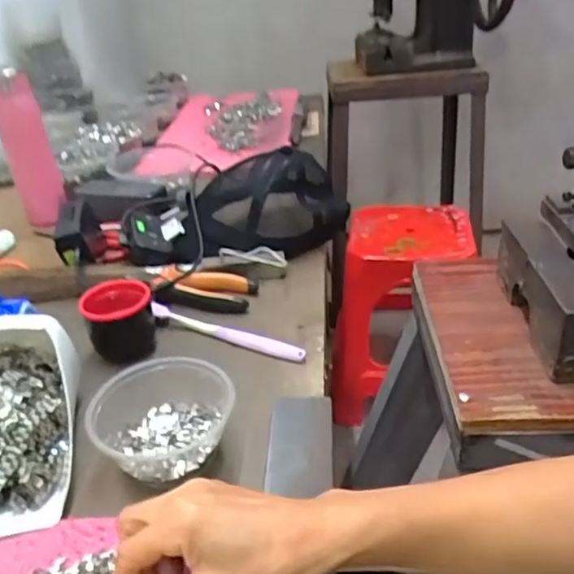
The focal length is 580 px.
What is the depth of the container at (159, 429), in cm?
44.5
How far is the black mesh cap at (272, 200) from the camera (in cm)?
73.6
